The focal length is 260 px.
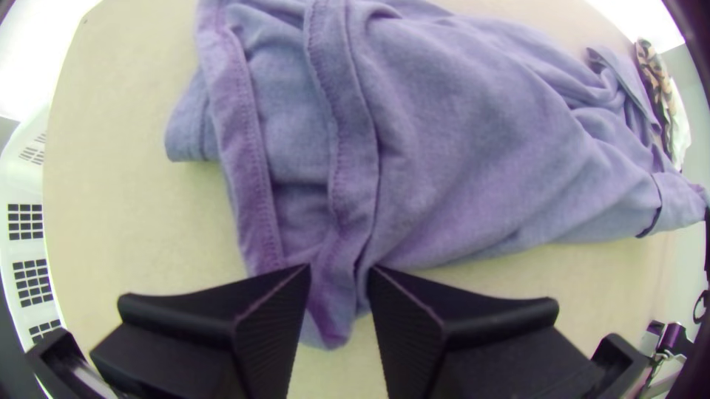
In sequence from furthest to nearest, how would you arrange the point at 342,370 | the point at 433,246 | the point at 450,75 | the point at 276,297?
1. the point at 342,370
2. the point at 433,246
3. the point at 450,75
4. the point at 276,297

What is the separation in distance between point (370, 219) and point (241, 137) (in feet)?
0.215

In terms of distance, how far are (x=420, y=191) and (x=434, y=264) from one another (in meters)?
0.041

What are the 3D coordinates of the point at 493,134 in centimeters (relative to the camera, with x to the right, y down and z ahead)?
(7.0, -3.2, 9.6)

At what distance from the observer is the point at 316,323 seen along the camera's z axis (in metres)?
0.114

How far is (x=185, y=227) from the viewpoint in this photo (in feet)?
0.419

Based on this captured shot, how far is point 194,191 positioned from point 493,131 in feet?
0.512

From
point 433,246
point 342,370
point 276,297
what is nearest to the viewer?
point 276,297

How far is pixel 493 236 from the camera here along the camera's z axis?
10.9 cm

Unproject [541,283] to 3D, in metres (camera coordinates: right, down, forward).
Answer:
(0.149, 0.058, 0.135)

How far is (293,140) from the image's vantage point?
10.6 cm

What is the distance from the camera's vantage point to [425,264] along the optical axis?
11.5 cm

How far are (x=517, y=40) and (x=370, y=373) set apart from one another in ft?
0.780

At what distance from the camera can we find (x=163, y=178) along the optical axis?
0.418 ft

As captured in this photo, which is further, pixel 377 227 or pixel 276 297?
pixel 377 227

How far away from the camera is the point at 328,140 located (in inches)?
3.97

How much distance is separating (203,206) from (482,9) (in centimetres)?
24.9

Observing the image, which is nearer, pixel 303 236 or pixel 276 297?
pixel 276 297

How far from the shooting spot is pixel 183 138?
102mm

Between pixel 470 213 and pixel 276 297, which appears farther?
pixel 470 213

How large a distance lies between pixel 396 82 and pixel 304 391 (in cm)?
17.8

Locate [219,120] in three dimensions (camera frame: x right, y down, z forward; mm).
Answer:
(-52, -37, 99)

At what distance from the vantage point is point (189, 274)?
128 mm
